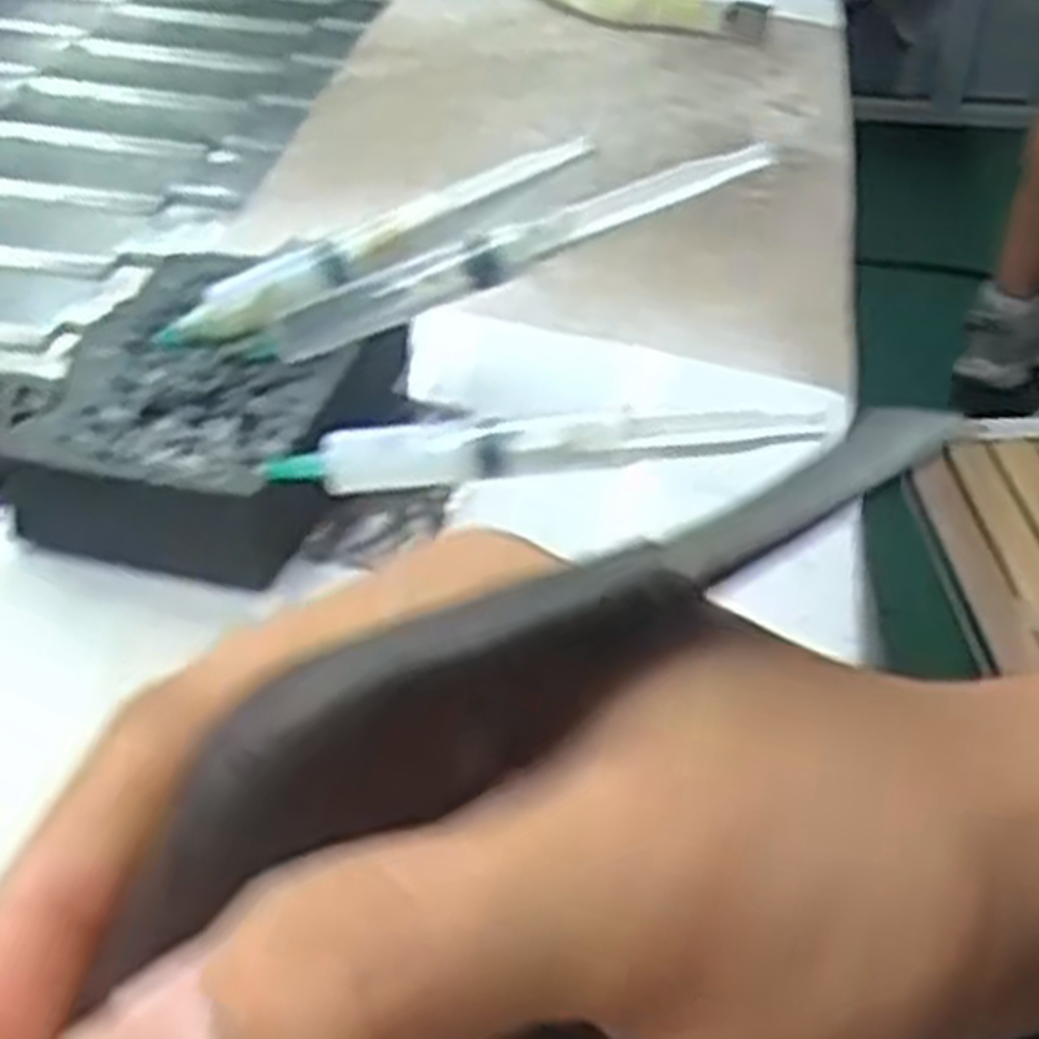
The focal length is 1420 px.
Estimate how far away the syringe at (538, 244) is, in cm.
42.7
